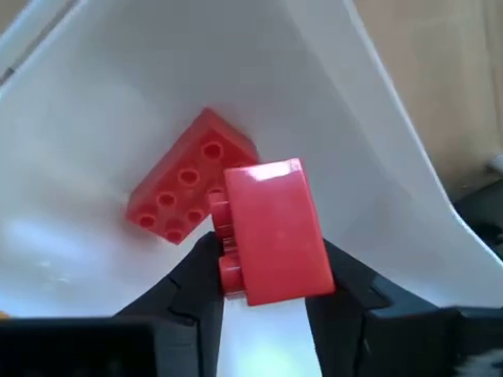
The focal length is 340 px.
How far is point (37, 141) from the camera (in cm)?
15.8
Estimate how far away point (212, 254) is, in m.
0.088
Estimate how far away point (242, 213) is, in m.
0.078
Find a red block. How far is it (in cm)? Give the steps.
Position in the image: (272, 262)
Edge pixels: (258, 165), (280, 300)
Apparent size = sqrt((280 - 258)^2 + (300 - 165)^2) = 137 px
Physical size: about 3.1 cm
Distance from the camera = focal length * physical size / apparent size = 340 * 3.1 / 137 = 7.7 cm
